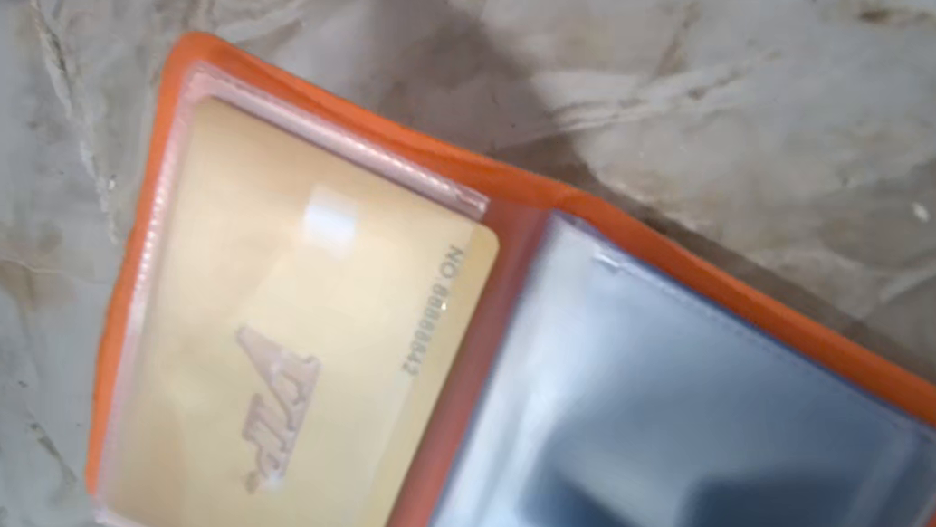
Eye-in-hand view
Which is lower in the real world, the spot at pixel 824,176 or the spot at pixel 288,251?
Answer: The one that's lower is the spot at pixel 824,176.
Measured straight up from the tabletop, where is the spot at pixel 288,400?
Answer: Relative to the tabletop, the height of the spot at pixel 288,400 is 2.9 cm.
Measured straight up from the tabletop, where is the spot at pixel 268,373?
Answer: Relative to the tabletop, the height of the spot at pixel 268,373 is 3.2 cm.
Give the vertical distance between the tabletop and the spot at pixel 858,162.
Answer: Measured up from the tabletop, the spot at pixel 858,162 is at 0.0 cm.
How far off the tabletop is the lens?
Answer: The lens's height over the tabletop is 10.4 cm.
